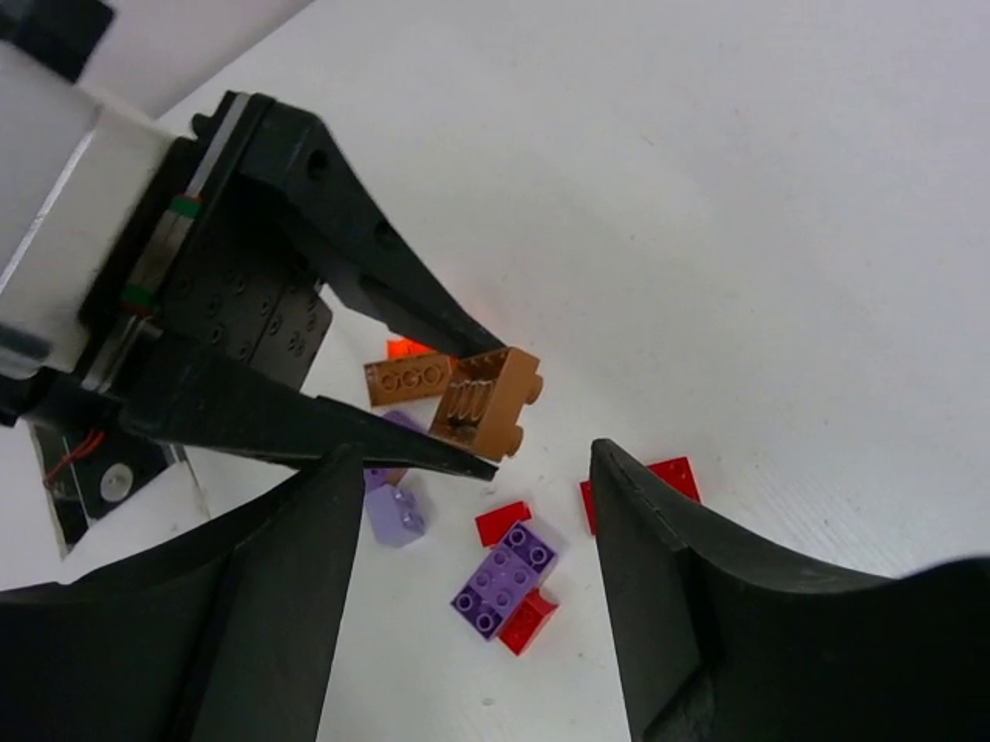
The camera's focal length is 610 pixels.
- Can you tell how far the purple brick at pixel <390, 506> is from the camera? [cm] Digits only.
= 37.2
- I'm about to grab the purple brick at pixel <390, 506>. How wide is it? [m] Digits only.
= 0.030
